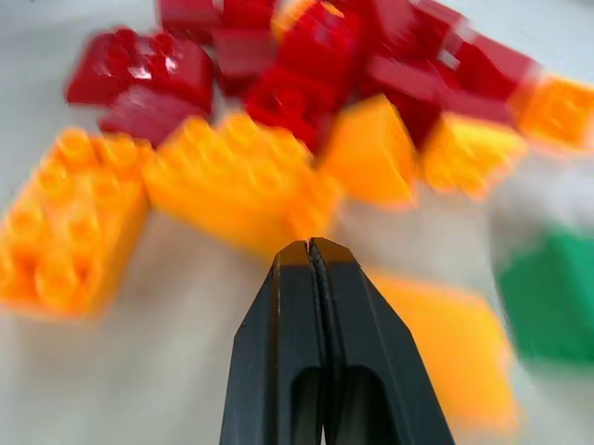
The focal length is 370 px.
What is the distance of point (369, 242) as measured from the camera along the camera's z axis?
139 mm

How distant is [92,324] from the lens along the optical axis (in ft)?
0.35

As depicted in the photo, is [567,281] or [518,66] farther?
[518,66]

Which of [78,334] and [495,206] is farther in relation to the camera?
[495,206]

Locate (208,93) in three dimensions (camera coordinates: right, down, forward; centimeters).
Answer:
(-3.5, -5.4, 15.2)

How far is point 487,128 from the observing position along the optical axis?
13.9 centimetres

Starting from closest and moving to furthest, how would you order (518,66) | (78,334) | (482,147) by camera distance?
(78,334), (482,147), (518,66)

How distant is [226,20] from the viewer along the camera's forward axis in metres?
0.17

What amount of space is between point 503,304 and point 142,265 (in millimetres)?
130

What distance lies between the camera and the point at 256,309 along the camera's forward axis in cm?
7.0

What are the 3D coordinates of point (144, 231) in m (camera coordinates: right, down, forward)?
(-0.050, 0.003, 0.123)

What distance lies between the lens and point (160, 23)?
169mm

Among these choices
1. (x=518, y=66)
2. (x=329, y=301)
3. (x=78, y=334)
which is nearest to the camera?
(x=329, y=301)

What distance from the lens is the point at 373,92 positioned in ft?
0.51

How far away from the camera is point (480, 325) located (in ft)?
0.32

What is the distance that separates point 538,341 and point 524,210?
68 mm

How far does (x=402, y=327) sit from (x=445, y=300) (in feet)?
0.14

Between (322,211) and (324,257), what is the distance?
38 millimetres

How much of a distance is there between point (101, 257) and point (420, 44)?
18.5 centimetres

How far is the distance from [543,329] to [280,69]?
0.453ft

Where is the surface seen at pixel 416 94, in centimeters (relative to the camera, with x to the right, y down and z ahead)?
(5.1, -5.3, 15.0)

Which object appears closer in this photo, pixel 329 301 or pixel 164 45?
pixel 329 301

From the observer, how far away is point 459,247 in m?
0.15
